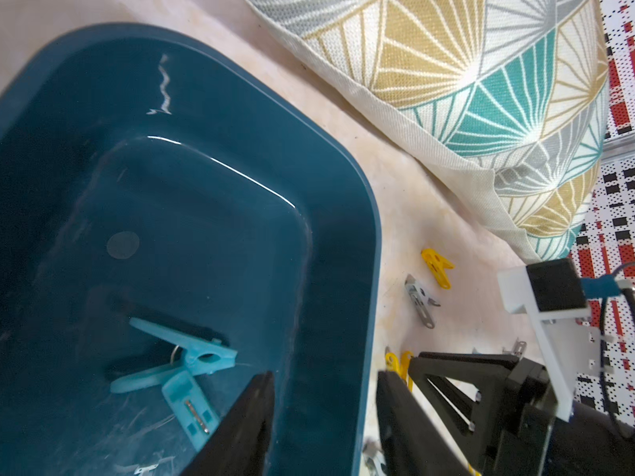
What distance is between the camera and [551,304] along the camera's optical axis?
17.3 centimetres

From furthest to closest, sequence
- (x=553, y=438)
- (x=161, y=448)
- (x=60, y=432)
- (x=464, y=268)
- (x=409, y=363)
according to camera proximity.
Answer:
(x=464, y=268), (x=409, y=363), (x=553, y=438), (x=161, y=448), (x=60, y=432)

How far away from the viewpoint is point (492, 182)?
25.2 centimetres

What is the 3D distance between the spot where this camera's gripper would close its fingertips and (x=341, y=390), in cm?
6.1

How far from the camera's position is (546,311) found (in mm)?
174

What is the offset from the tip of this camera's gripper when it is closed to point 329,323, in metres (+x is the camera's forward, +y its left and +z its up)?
(0.076, -0.006, -0.002)

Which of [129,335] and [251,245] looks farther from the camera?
[251,245]

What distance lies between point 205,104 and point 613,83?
782 mm

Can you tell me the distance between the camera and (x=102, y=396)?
0.126 metres

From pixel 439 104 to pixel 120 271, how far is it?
21.1 cm

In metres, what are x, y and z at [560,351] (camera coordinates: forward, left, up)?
(0.169, -0.157, -0.069)

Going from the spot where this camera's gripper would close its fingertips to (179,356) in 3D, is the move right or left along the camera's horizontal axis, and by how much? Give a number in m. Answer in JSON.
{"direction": "left", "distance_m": 0.076}

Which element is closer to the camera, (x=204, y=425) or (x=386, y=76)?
(x=204, y=425)

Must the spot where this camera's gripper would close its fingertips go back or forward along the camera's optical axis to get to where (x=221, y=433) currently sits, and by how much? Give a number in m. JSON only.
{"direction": "back", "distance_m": 0.028}

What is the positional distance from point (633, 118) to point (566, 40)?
64.8 cm

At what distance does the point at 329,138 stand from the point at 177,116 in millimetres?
84

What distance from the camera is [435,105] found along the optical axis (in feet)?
0.588

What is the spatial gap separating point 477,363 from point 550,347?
52mm

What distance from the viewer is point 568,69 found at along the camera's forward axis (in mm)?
191

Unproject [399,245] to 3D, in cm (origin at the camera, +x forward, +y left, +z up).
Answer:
(28.6, -8.9, -0.7)

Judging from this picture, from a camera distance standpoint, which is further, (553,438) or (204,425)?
(553,438)

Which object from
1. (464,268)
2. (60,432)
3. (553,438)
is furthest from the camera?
(464,268)

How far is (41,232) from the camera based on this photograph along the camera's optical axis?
11.8cm

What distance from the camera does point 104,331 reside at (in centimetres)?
13.0

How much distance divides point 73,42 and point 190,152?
2.97 inches

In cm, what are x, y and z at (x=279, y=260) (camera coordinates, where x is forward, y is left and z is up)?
(19.0, 2.6, -1.5)

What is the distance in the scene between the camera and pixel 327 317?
0.175 m
